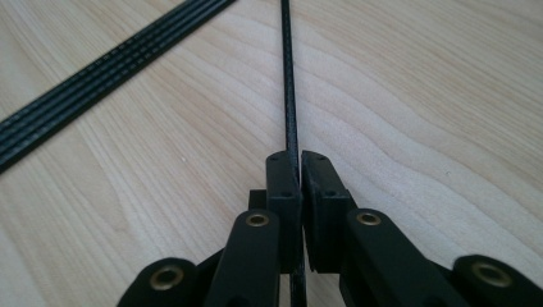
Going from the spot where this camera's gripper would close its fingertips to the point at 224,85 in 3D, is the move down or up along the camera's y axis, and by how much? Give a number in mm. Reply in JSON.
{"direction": "up", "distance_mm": 42}

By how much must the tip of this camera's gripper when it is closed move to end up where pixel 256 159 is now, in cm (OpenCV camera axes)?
(-1.5, -0.4, 1.6)

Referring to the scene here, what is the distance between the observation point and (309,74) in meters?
0.14

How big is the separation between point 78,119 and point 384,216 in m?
0.15

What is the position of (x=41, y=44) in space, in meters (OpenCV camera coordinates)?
(-0.131, -0.062, 0.158)

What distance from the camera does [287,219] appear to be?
0.243 feet

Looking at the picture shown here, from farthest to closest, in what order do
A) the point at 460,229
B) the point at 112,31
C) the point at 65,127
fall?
the point at 112,31 → the point at 65,127 → the point at 460,229

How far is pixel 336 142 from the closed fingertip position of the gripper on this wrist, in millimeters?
30

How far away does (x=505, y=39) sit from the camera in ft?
0.48

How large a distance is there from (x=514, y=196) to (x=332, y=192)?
3.86 inches

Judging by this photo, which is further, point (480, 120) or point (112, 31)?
point (112, 31)

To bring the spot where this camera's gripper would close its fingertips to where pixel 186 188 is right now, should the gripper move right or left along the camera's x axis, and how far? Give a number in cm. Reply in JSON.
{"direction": "left", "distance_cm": 4.7}

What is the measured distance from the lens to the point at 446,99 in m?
0.14

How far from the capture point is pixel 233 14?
16.1 cm

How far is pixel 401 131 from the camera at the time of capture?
0.430ft

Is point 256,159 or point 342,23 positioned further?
point 342,23

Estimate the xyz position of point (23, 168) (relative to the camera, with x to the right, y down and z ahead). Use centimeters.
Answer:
(-11.7, 0.7, 13.1)

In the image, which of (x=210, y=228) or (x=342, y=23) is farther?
(x=342, y=23)

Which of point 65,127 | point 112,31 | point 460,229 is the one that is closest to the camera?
point 460,229

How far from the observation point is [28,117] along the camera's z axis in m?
0.14

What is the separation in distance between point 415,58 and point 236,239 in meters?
0.14

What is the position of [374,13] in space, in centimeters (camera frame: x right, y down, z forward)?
(5.9, -8.0, 15.7)

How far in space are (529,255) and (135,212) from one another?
16.3cm

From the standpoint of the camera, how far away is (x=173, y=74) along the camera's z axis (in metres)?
0.15

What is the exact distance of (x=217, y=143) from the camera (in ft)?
0.43

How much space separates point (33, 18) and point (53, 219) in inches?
4.96
